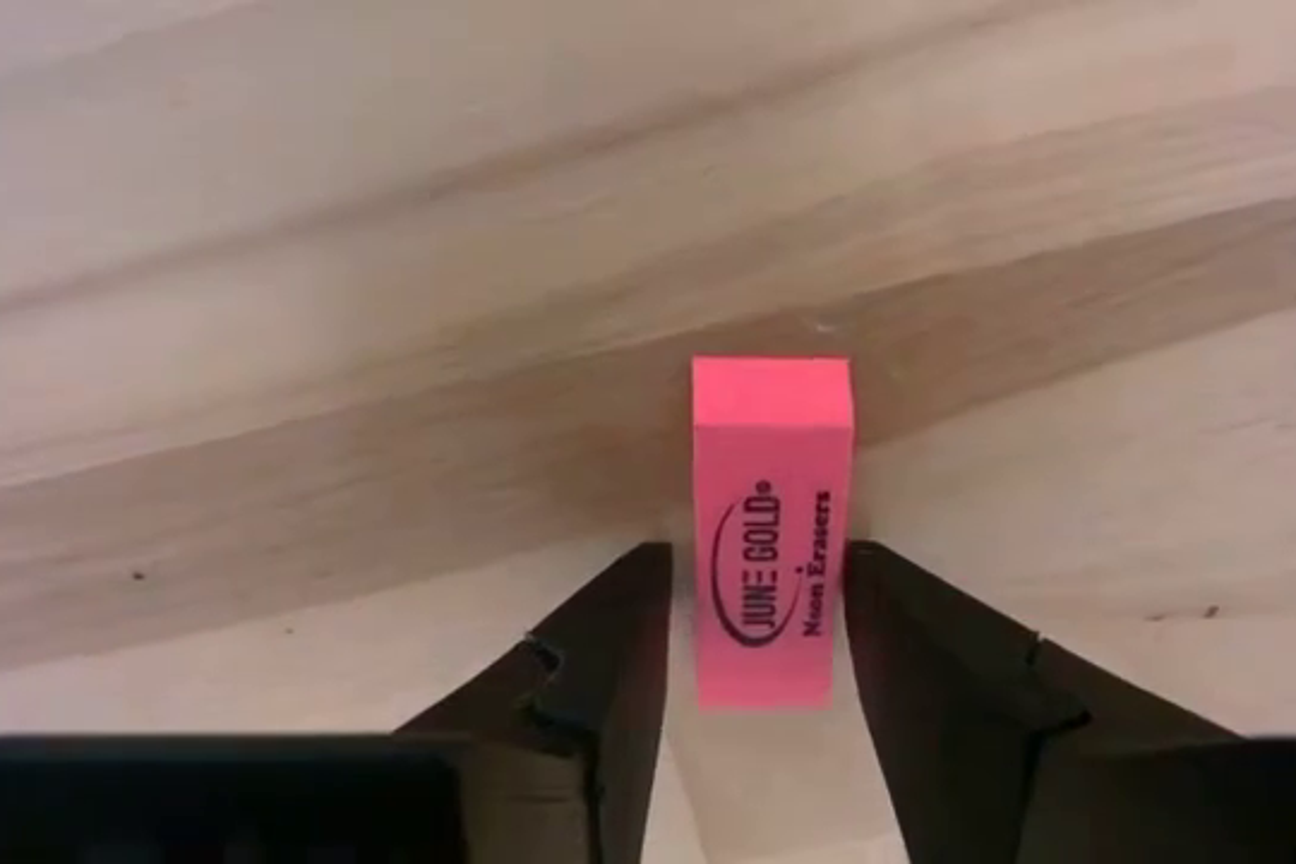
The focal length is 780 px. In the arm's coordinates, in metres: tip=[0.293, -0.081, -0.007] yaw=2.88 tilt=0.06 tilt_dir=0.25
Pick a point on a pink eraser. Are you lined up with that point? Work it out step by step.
Pink eraser: pixel (769, 534)
Where the gripper would land: (767, 569)
Gap right in the picture ≈ 0.000 m
Gap up in the picture ≈ 0.009 m
Picture right, in the arm's axes = (cos(yaw), sin(yaw)) = (cos(2.88), sin(2.88)) = (-0.966, 0.259)
Picture up, in the arm's axes = (-sin(yaw), cos(yaw)) = (-0.259, -0.966)
Move = gap right × picture right + gap up × picture up = 0.000 × (-0.966, 0.259) + 0.009 × (-0.259, -0.966) = (-0.002, -0.009) m
New position = tip + move = (0.293, -0.081) + (-0.002, -0.009) = (0.291, -0.090) m
Distance to move = √((-0.002)² + (-0.009)²) = 0.009 m
Lined up (within 0.02 m)? 0.009 < 0.02, so yes
